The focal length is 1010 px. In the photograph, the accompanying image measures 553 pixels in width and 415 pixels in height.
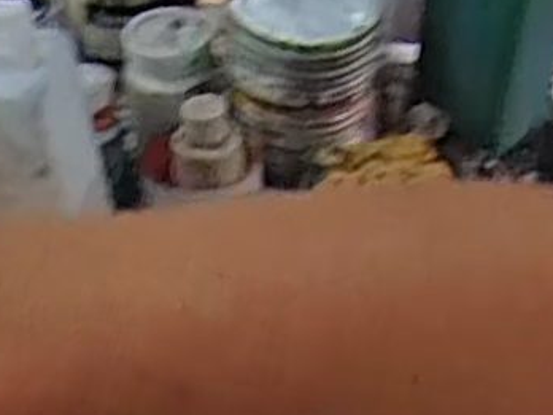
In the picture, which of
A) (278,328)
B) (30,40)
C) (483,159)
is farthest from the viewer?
(483,159)

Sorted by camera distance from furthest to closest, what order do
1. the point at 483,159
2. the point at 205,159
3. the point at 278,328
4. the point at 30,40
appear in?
the point at 483,159 → the point at 205,159 → the point at 30,40 → the point at 278,328

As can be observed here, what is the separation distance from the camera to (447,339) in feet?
0.93

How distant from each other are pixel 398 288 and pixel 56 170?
0.28m

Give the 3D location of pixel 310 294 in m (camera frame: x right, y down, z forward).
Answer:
(0.009, 0.023, 0.270)

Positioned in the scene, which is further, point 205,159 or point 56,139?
point 205,159

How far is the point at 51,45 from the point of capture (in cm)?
50.4

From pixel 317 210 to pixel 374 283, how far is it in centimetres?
2.6

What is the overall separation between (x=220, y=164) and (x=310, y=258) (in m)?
0.38

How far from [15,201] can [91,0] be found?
0.815ft

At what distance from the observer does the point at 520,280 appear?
11.36 inches

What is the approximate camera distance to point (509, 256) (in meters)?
0.29

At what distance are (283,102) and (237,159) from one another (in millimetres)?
54

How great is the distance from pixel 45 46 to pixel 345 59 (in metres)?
0.22

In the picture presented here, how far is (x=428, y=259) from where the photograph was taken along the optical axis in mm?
279

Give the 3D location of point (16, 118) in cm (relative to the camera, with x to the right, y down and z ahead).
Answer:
(-12.7, -4.4, 49.1)

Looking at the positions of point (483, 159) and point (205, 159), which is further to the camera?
point (483, 159)

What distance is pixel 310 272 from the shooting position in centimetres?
26.8

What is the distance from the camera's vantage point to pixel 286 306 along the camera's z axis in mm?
269

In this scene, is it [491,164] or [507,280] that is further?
[491,164]

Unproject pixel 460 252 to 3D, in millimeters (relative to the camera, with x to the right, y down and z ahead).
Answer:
(52, 13, 285)

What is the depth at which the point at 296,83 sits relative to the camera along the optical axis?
658 millimetres

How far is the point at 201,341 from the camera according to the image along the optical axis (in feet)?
0.87
